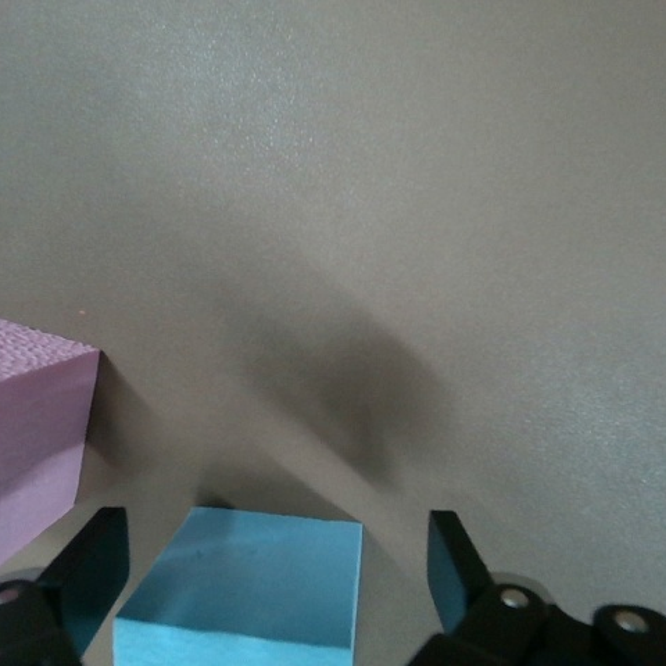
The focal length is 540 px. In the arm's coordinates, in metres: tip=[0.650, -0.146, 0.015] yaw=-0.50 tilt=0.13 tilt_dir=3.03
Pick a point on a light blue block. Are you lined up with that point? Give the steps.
Light blue block: pixel (249, 588)
Spot straight below the gripper: (277, 542)
Error right in the image: about -0.004 m
Error up in the image: about -0.005 m
Image right, in the arm's axes = (cos(yaw), sin(yaw)) = (cos(-0.50), sin(-0.50)) = (0.878, -0.479)
Image up, in the arm's axes = (-sin(yaw), cos(yaw)) = (0.479, 0.878)
Move = error right * image right + error up * image up = -0.004 * (0.878, -0.479) + (-0.005) * (0.479, 0.878) = (-0.006, -0.002) m
Target = tip + move = (0.650, -0.146) + (-0.006, -0.002) = (0.644, -0.148) m
Distance to move = sqrt((-0.006)^2 + (-0.002)^2) = 0.006 m
Lined up (within 0.02 m)? 0.006 < 0.02, so yes
